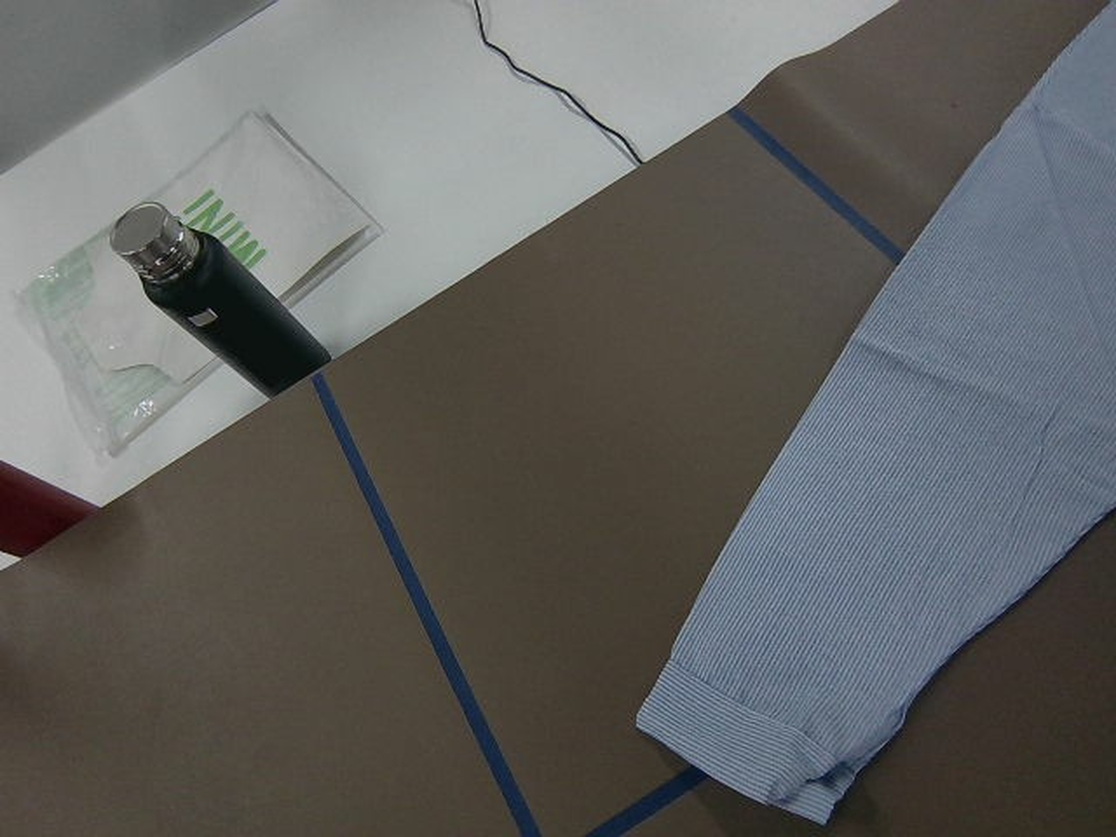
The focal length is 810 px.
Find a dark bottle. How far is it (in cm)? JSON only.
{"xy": [196, 279], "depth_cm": 63.5}
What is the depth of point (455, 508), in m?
0.56
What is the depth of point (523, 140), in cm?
86.0
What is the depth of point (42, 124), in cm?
106.7
